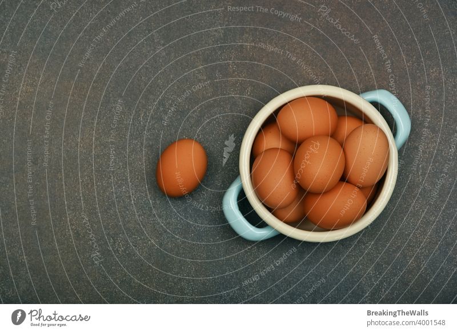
### What's the distance between the pot's right handle @ (393, 110) and the pot's left handle @ (240, 218)?
Approx. 18.0 cm.

### Measure the width of the brown egg @ (335, 206) from the image.
Approx. 3.6 cm.

### Find the depth of the pot's left handle @ (240, 218).
Approx. 67.4 cm.

### Find the depth of the brown egg @ (335, 206).
Approx. 62.4 cm.

### What is the true length of the brown egg @ (335, 206), not its size in pixels?
Approx. 5.6 cm.

### Tell me the actual length of the pot's left handle @ (240, 218).
Approx. 5.7 cm.

